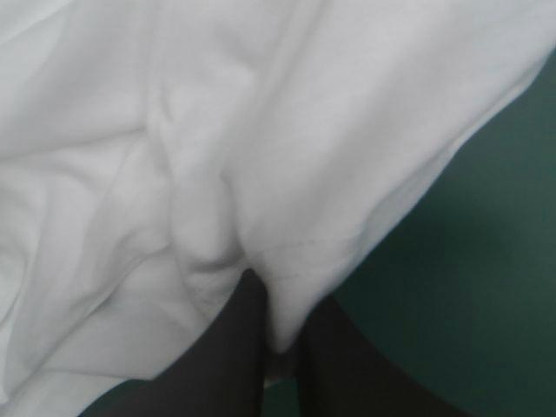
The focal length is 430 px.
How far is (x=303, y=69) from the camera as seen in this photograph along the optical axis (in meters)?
0.112

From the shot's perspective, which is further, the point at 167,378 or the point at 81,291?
the point at 81,291

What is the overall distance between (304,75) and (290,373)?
7.7 cm

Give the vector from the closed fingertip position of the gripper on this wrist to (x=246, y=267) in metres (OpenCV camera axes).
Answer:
(-0.010, -0.009, 0.002)

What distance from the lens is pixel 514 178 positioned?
127 mm

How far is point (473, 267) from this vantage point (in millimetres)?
136

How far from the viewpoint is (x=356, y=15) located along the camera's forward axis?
0.110 metres

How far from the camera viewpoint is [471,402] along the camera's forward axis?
14.7 centimetres

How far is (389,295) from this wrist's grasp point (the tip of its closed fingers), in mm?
42

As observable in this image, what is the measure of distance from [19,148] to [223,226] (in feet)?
0.244

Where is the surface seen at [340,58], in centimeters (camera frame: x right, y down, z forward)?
(1.6, -3.3, 11.0)

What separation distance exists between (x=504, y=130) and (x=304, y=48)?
6.2 centimetres

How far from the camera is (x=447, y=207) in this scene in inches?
5.22

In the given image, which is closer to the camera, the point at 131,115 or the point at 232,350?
the point at 232,350

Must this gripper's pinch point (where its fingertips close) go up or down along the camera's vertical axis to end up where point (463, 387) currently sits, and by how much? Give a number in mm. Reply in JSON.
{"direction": "down", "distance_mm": 35}

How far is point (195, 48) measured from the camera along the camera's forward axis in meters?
0.125

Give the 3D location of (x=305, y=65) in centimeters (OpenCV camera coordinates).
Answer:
(0.7, -3.2, 11.2)

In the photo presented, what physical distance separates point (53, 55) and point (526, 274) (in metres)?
0.160

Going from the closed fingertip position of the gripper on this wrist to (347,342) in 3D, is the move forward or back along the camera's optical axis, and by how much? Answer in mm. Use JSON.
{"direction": "back", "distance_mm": 40}

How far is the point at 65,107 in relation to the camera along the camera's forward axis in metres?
0.134

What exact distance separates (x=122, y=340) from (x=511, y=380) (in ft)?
0.422

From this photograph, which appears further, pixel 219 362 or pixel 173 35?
pixel 173 35

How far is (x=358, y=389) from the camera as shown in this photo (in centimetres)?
6.7

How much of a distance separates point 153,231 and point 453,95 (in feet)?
0.315

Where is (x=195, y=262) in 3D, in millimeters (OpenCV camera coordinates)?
(-24, 22, 127)
